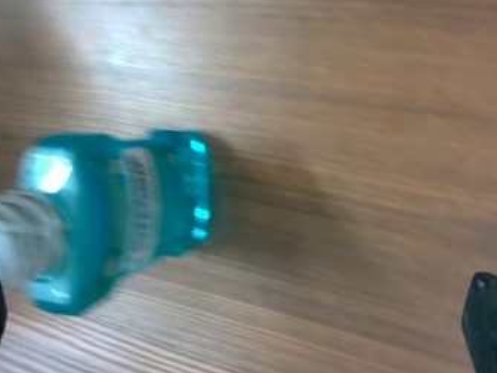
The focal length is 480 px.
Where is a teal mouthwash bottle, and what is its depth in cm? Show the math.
Pixel: (105, 209)
Edges: (31, 146), (111, 286)
Size in the image = sqrt((111 - 31)^2 + (286 - 146)^2) = 161 px
True size: about 6.7 cm
Depth = focal length * true size / size in the image = 480 * 6.7 / 161 = 20.0 cm
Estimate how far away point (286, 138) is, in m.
0.295
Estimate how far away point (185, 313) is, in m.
0.315
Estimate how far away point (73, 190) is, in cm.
18.6
